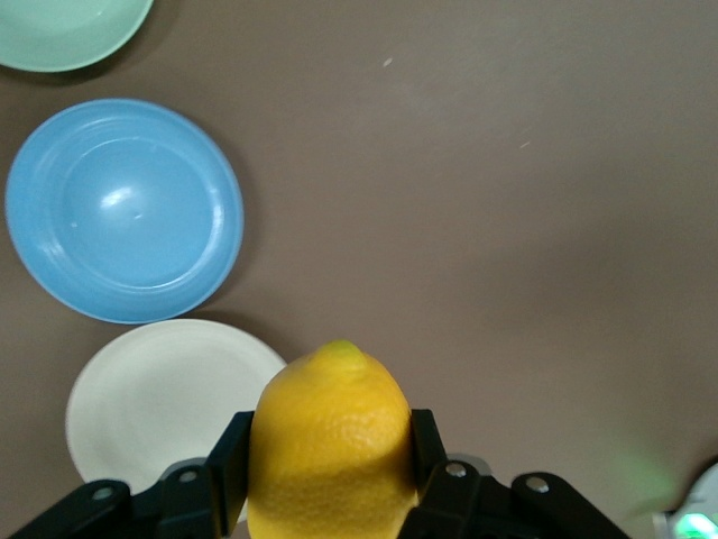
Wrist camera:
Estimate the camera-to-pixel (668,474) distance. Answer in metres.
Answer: 0.531m
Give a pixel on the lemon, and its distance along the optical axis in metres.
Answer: (330,442), 0.135m
